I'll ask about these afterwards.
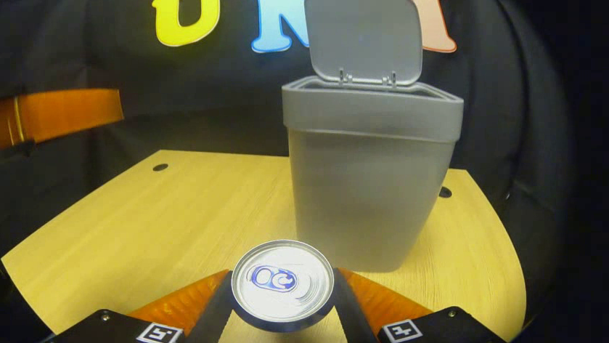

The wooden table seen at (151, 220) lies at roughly 388 millimetres from the camera.
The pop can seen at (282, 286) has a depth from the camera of 122 millimetres.
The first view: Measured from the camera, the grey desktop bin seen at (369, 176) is 230 millimetres away.
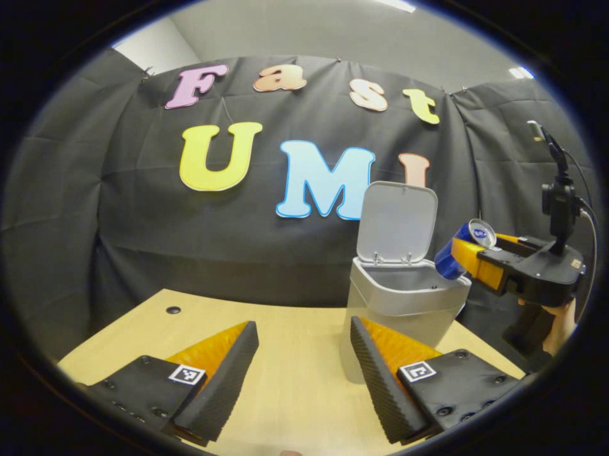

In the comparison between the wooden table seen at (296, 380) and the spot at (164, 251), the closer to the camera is the wooden table seen at (296, 380).
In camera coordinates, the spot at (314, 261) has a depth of 778 millimetres.
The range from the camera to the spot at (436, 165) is 819 millimetres.
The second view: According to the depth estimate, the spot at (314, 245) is 772 millimetres from the camera.
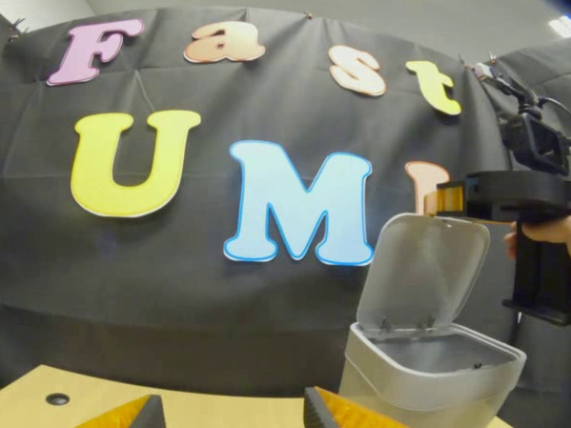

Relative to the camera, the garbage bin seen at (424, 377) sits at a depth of 253 millimetres.
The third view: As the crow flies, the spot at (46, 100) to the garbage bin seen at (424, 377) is 1145 millimetres.
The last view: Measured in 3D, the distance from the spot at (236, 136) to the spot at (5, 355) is 1001 millimetres.
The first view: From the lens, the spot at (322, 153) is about 232 millimetres away.
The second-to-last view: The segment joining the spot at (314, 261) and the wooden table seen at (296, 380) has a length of 504 millimetres.
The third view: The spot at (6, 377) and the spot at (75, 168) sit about 774 millimetres from each other.
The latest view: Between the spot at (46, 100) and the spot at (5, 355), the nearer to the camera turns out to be the spot at (5, 355).
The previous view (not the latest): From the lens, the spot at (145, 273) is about 709 millimetres away.
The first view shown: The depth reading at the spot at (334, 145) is 223 millimetres.
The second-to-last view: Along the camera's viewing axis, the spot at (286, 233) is 758 millimetres out.
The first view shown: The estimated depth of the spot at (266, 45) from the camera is 542 millimetres.
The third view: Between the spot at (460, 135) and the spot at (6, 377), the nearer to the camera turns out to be the spot at (6, 377).
